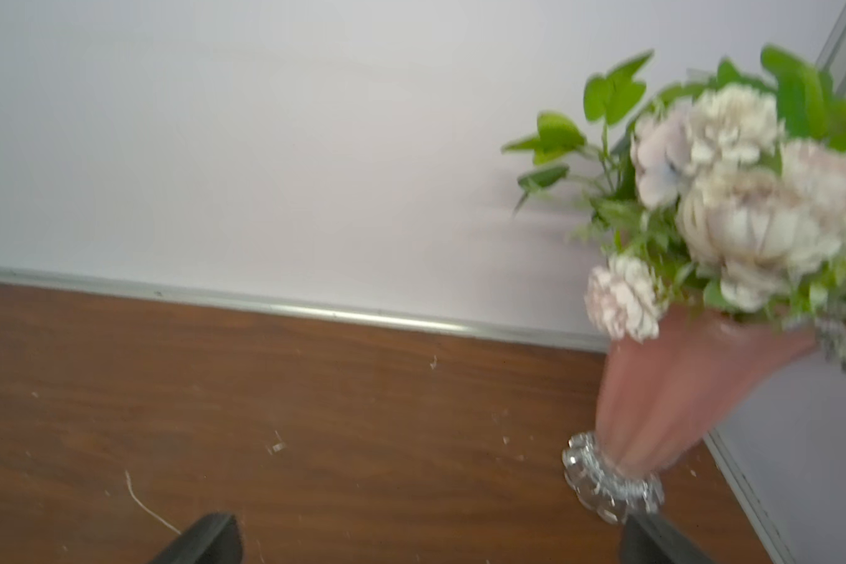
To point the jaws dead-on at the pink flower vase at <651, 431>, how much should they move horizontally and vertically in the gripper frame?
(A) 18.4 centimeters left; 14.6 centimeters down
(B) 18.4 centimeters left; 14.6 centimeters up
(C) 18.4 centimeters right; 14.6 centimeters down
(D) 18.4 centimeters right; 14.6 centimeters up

(C) 18.4 centimeters right; 14.6 centimeters down

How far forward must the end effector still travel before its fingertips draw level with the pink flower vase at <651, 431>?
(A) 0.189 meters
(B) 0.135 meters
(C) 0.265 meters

(A) 0.189 meters

